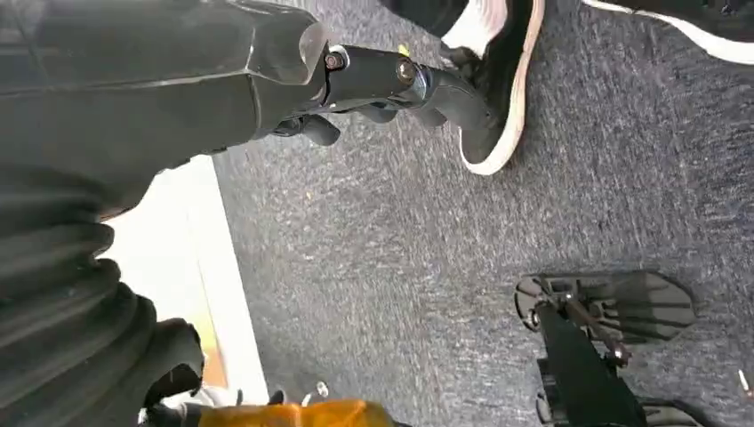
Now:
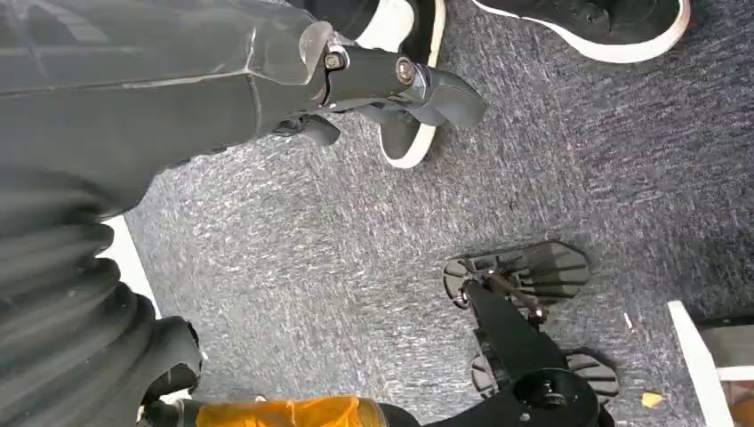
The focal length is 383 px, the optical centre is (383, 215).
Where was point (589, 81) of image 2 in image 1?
[719, 87]
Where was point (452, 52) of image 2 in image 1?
[547, 52]
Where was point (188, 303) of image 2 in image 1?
[266, 284]
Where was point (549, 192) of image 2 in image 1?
[651, 215]
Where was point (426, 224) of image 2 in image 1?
[501, 236]
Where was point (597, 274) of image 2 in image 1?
[704, 318]
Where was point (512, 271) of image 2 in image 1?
[594, 299]
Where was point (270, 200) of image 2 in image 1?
[348, 195]
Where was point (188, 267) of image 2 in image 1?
[269, 250]
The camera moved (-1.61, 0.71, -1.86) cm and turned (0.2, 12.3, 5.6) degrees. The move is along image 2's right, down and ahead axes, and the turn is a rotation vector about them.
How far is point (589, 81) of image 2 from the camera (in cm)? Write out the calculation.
Same point in image 1: (719, 87)
Lens distortion: small
With the camera's turn undone = (719, 87) rotated by (-0.2, -12.3, -5.6) degrees = (583, 82)
Disparity in x = 583 - 589 = -6 px, too small to triangulate
Depth ≈ 52.6 cm
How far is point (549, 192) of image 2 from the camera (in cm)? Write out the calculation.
Same point in image 1: (651, 215)
Lens distortion: small
With the camera's turn undone = (651, 215) rotated by (-0.2, -12.3, -5.6) degrees = (542, 197)
Disparity in x = 542 - 549 = -7 px, too small to triangulate
Depth ≈ 58.5 cm
